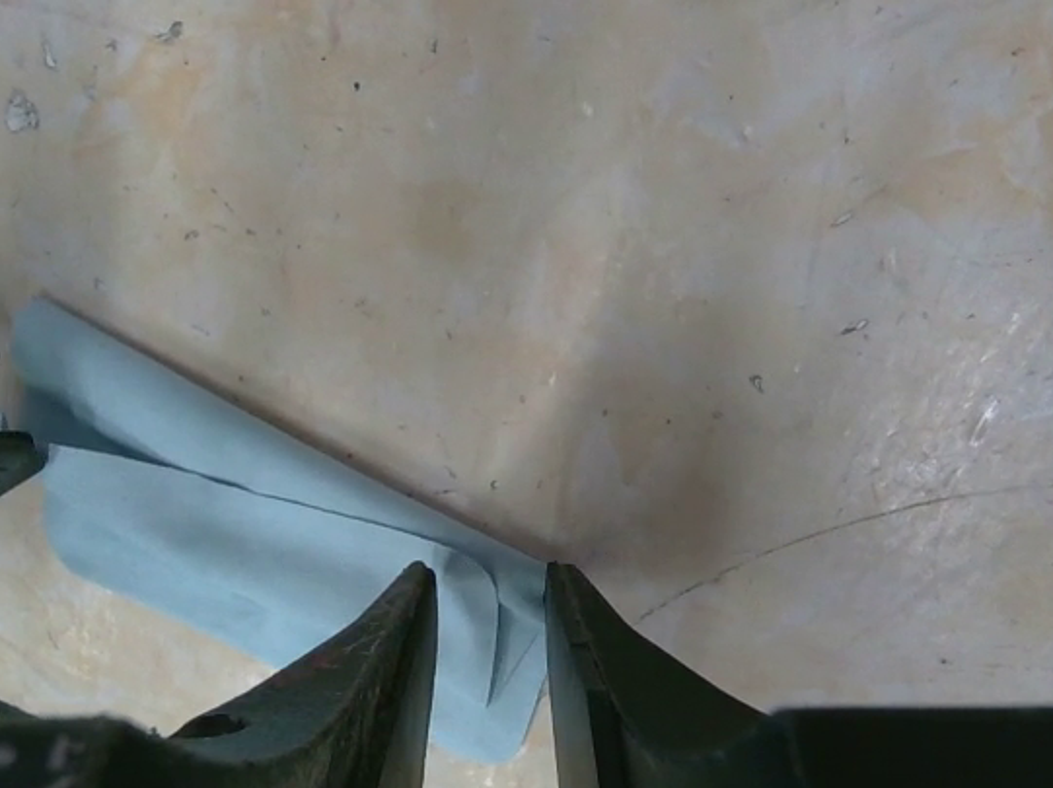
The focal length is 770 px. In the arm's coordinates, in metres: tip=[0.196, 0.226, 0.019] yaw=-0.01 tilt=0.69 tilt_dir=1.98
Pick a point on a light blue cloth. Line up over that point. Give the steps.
Light blue cloth: at (187, 506)
Where the gripper would land: (507, 562)
Error right in the picture ≈ -0.077 m
Error up in the picture ≈ 0.004 m
Picture right, in the arm's axes = (cos(yaw), sin(yaw)) = (cos(-0.01), sin(-0.01)) = (1.000, -0.010)
Picture up, in the arm's axes = (-sin(yaw), cos(yaw)) = (0.010, 1.000)
Move = error right * picture right + error up * picture up = -0.077 * (1.000, -0.010) + 0.004 * (0.010, 1.000) = (-0.077, 0.005) m
Target = tip + move = (0.196, 0.226) + (-0.077, 0.005) = (0.119, 0.231) m
Distance to move = sqrt((-0.077)^2 + 0.005^2) = 0.077 m
Lined up to begin with (within 0.02 m)? 0.077 >= 0.02, so no
